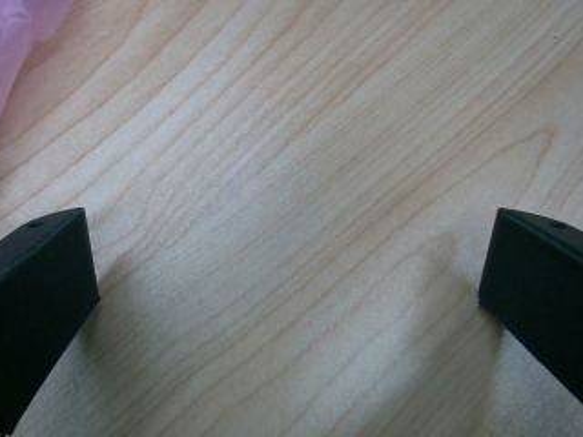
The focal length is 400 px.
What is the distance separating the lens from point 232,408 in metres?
0.09

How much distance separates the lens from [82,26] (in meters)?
0.13

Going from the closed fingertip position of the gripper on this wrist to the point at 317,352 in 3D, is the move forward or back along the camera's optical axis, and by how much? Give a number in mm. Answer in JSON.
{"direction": "back", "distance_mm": 20}

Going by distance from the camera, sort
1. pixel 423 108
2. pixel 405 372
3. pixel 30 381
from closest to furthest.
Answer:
pixel 30 381 < pixel 405 372 < pixel 423 108

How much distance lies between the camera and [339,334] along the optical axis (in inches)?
3.76

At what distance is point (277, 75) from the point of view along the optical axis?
127mm

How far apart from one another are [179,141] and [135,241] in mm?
33

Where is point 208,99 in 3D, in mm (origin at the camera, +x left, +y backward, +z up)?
(26, -121, 37)

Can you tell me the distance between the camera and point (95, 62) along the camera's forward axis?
124 mm

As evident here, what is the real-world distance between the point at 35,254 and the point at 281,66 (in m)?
0.10

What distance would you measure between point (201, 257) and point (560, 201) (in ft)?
0.33

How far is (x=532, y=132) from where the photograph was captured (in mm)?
125

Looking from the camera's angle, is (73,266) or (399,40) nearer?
(73,266)

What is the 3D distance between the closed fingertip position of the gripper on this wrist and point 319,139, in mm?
33

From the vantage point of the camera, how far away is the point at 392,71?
0.13 m

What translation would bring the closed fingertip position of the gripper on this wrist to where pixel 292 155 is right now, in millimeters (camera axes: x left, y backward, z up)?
(-1, -1, 26)

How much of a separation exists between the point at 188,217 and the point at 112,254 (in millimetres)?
22

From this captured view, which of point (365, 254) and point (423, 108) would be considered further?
point (423, 108)

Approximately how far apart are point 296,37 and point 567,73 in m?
0.09

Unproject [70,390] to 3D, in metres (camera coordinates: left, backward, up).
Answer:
(0.051, -0.086, -0.039)

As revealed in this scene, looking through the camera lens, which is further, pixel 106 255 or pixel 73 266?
pixel 106 255

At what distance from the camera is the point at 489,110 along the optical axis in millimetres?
127

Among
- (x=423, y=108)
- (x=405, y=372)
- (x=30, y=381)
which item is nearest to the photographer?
(x=30, y=381)

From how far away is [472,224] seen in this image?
11.0 cm

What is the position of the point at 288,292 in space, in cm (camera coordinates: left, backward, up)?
(0.1, -9.9, -1.8)

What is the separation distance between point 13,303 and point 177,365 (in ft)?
0.14

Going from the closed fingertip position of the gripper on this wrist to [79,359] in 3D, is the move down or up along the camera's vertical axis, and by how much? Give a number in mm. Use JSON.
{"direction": "down", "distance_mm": 26}
